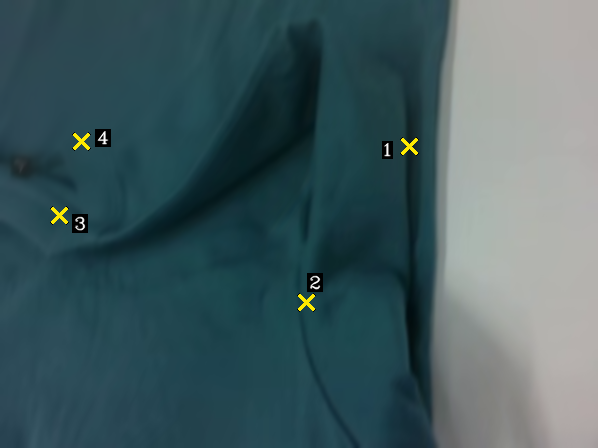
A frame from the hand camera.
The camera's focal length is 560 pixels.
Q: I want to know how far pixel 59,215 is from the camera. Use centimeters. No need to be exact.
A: 37cm
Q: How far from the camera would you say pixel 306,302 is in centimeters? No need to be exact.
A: 26cm
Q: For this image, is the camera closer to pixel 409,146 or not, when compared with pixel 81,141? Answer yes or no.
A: yes
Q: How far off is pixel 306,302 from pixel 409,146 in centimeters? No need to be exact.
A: 9cm
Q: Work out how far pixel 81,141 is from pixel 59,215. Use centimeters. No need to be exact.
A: 6cm
